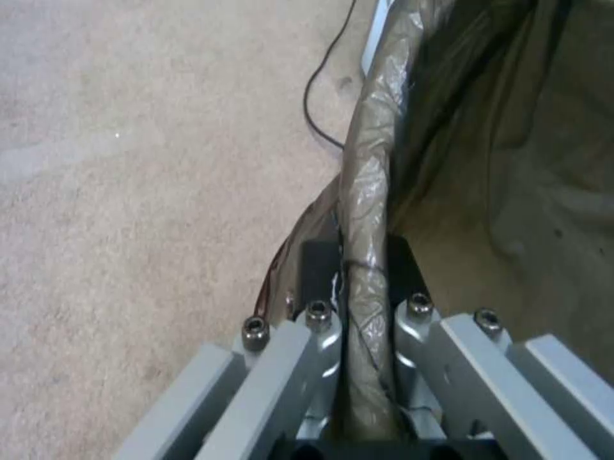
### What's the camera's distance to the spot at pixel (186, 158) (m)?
Approximately 0.575 m

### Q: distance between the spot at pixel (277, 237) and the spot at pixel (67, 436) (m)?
Approximately 0.340 m

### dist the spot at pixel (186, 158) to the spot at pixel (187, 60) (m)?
Approximately 0.228 m

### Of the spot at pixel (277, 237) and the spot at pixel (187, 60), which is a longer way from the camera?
The spot at pixel (187, 60)

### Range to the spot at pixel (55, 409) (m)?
Approximately 0.368 m

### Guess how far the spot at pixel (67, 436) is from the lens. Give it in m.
Approximately 0.360 m

